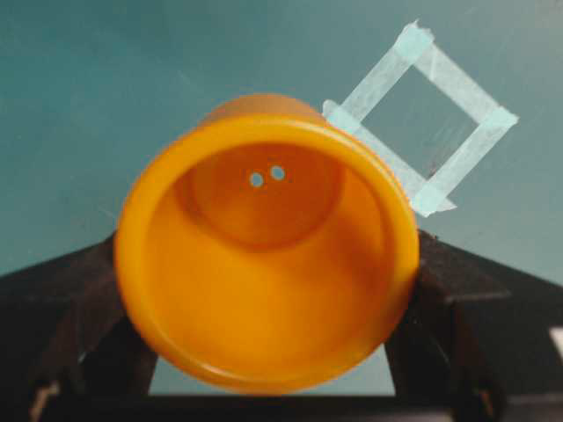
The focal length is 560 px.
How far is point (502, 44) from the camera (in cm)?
24.2
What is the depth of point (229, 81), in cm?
24.0
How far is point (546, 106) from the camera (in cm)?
25.0
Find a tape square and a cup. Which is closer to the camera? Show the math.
Tape square: pixel (431, 123), depth ≈ 24.9 cm
Cup: pixel (268, 265), depth ≈ 15.6 cm
Depths: 15.6 < 24.9
Answer: cup
